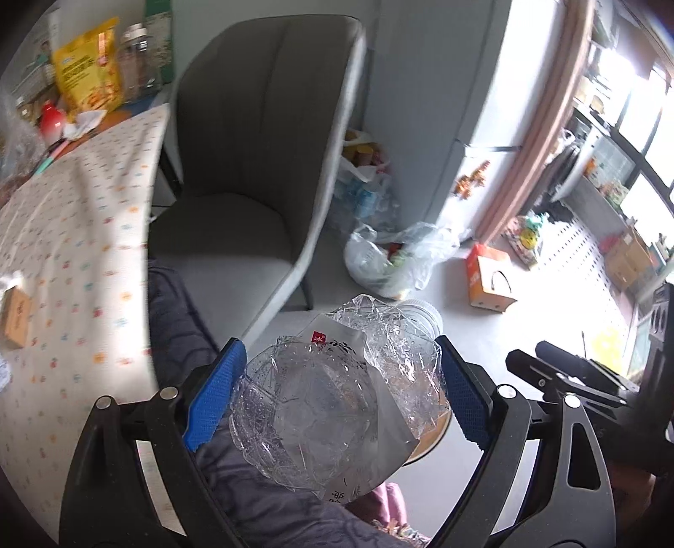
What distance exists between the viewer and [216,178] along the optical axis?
59.8 centimetres

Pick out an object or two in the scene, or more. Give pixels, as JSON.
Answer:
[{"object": "crushed clear plastic bottle", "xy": [320, 401]}, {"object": "patterned cloth", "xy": [72, 253]}]

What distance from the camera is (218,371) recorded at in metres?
0.084

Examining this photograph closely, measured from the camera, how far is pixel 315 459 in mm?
88

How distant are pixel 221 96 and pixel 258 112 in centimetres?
10.7

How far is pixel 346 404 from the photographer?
94mm

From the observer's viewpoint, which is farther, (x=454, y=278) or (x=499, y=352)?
(x=454, y=278)

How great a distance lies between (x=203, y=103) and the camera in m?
0.453

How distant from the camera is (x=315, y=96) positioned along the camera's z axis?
0.355 meters

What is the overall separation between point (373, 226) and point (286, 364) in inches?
34.87

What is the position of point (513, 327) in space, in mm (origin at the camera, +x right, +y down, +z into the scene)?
(796, 260, 952)

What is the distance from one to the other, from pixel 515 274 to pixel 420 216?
68.6 cm

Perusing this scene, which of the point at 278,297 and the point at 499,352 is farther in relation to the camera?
the point at 499,352

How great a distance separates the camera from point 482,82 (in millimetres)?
473

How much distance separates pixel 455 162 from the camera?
69.5cm

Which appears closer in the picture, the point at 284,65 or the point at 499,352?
the point at 284,65

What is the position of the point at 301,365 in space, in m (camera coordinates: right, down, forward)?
(-0.015, 0.041, 0.107)

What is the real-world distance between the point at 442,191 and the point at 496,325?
628 millimetres
